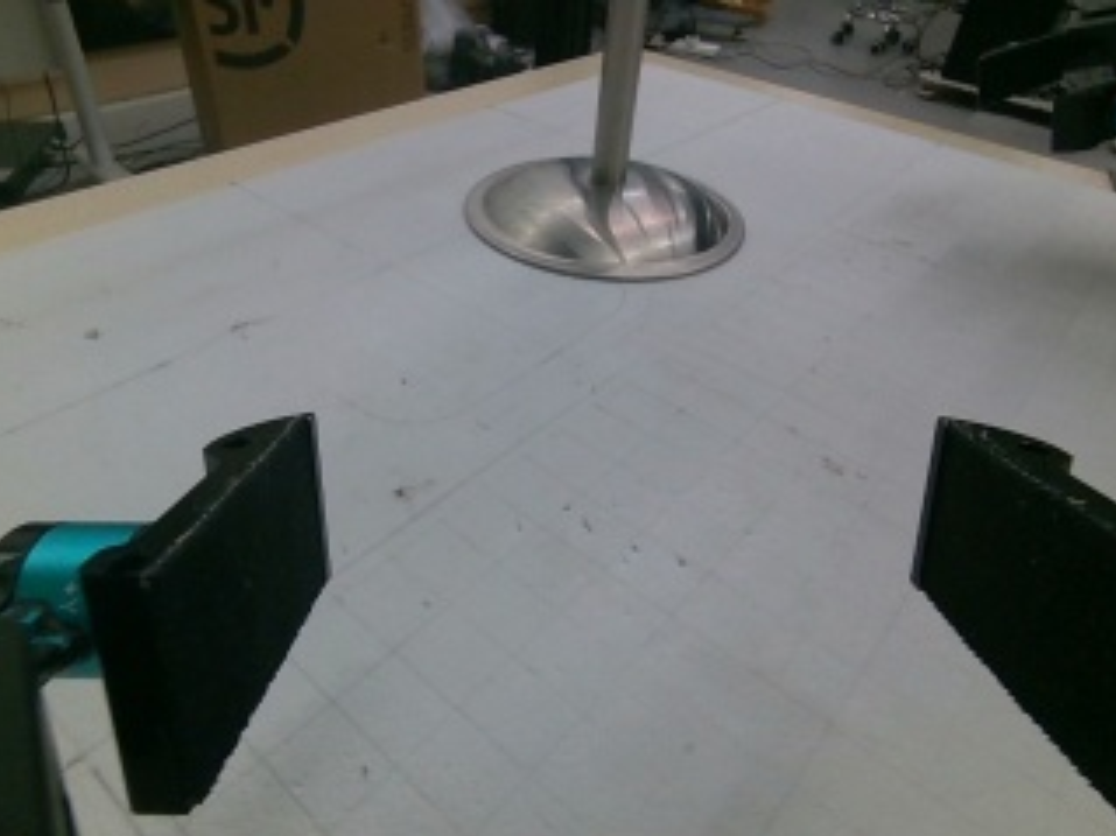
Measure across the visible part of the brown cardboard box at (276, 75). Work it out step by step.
Real span ≈ 54.1 cm
Edge pixels: (190, 75), (421, 75)
Span in the image = 421 - 190 = 231 px
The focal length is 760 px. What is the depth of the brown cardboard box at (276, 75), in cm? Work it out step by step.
Depth = focal length · real span / span in the image = 760 · 54.1 / 231 = 178.0 cm
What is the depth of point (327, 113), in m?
1.854
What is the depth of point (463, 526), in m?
0.231
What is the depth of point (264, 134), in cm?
180.0
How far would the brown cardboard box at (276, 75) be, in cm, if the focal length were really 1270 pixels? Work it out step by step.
Depth = focal length · real span / span in the image = 1270 · 54.1 / 231 = 297.4 cm
